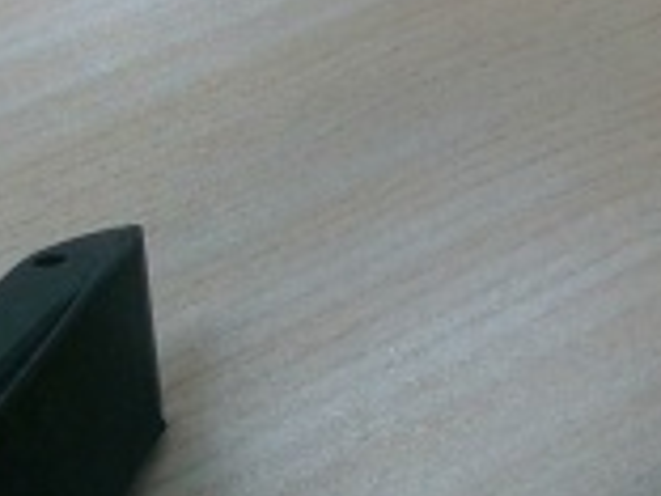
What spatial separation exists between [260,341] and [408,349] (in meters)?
0.018

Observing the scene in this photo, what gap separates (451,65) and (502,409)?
0.049 meters

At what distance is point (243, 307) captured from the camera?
113 millimetres

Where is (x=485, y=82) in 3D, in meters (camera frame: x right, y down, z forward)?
(0.022, -0.023, 0.125)

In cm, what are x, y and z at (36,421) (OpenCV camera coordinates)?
(-2.1, 1.3, 7.1)

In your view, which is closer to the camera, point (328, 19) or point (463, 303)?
point (463, 303)

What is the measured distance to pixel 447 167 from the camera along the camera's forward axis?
0.392 feet

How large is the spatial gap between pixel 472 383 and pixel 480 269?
0.58 inches

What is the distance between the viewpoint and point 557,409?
0.339 ft

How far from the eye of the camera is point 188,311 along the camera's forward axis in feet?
0.373

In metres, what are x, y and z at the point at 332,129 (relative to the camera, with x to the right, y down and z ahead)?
(0.001, -0.016, 0.124)

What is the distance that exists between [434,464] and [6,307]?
0.049 meters

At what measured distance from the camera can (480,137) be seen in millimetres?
121

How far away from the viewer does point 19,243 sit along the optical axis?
12.0 centimetres

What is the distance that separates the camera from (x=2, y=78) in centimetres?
13.2

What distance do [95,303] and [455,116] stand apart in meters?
0.061

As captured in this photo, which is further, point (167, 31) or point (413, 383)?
point (167, 31)

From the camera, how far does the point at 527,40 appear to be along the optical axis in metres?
0.128

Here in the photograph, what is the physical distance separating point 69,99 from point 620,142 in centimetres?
7.5

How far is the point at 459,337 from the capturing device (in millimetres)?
109

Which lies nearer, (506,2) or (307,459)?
(307,459)
